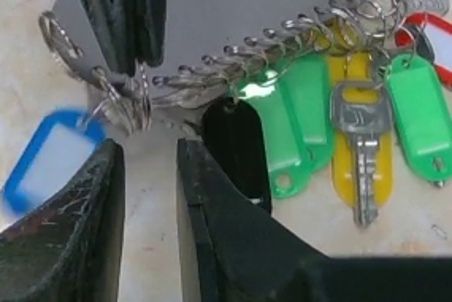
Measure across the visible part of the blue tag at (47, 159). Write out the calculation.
True span ≈ 4.0 cm
Edge pixels: (6, 207), (86, 114)
Span in the image = √((86 - 6)² + (207 - 114)²) = 123 px
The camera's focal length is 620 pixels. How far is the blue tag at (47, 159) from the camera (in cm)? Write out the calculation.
Depth = focal length × true span / span in the image = 620 × 4.0 / 123 = 20.2 cm
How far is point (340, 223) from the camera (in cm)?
22.2
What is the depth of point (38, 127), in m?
0.211
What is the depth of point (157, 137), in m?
0.223
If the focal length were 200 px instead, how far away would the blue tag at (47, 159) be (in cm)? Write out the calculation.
Depth = focal length × true span / span in the image = 200 × 4.0 / 123 = 6.5 cm
